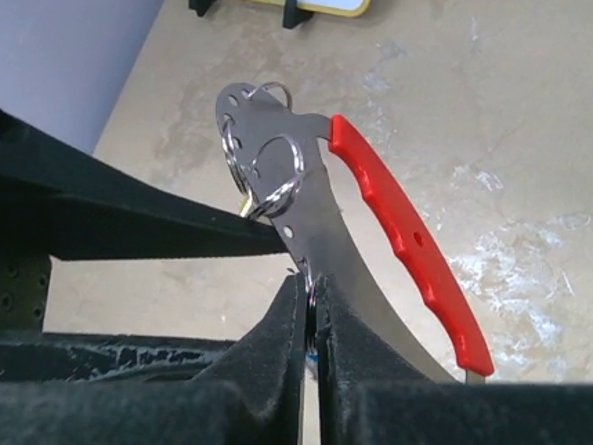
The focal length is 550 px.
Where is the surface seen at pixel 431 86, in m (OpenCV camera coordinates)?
(0.131, -0.131, 0.519)

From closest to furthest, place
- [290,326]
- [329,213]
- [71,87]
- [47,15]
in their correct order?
[290,326]
[329,213]
[47,15]
[71,87]

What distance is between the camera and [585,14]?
47.0 cm

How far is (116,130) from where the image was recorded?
2.314ft

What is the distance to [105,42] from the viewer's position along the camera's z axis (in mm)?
708

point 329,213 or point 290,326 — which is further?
point 329,213

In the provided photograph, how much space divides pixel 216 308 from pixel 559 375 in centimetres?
32.3

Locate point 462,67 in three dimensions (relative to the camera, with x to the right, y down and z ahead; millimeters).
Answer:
(158, -147, 510)

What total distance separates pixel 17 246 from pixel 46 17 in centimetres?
57.0

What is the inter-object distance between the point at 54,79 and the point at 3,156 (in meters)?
0.608

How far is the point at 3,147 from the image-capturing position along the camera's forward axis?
0.123 metres

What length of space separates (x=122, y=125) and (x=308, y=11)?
279mm

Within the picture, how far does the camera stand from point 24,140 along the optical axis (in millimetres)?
127

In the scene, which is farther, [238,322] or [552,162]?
[238,322]

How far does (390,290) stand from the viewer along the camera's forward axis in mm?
477

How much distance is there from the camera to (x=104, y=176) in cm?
13.7

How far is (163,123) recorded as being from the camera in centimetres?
67.0
